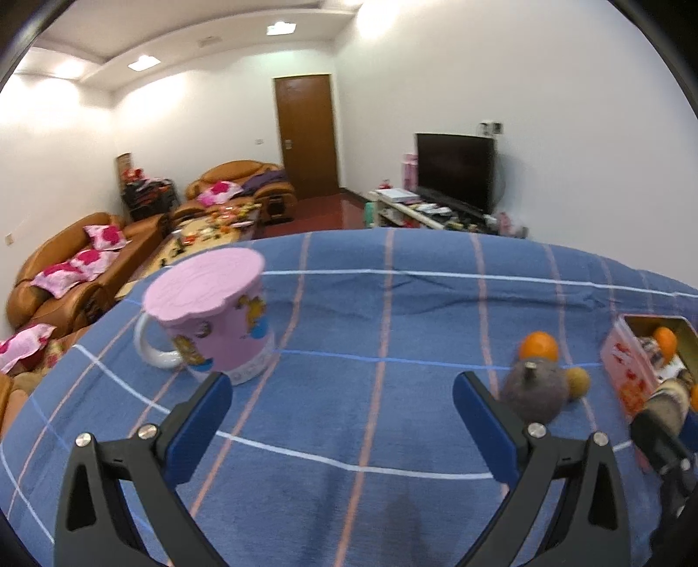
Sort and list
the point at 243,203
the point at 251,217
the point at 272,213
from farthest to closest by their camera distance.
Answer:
1. the point at 272,213
2. the point at 243,203
3. the point at 251,217

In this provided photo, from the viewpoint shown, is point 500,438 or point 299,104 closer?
point 500,438

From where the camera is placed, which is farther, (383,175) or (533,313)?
(383,175)

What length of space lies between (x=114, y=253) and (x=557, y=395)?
2.868 m

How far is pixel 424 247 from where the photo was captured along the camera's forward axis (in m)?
0.252

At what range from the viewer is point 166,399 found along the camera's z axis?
17.9 centimetres

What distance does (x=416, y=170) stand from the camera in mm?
1866

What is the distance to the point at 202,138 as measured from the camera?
3.065 metres

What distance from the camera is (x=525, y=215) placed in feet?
3.854

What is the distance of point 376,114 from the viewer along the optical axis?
98.19 inches

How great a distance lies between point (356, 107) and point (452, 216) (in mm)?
2543

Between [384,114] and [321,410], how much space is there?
3010mm

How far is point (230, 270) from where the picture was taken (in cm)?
18.7

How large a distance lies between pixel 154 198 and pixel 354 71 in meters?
3.211

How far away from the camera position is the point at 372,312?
247mm

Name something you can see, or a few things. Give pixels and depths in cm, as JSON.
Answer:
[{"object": "lidded pink mug", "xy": [210, 315], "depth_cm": 15.0}]

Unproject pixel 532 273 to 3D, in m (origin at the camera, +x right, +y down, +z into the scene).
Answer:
(0.191, -0.025, 0.217)

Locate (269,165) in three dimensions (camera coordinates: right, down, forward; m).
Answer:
(-1.013, -1.874, 3.347)
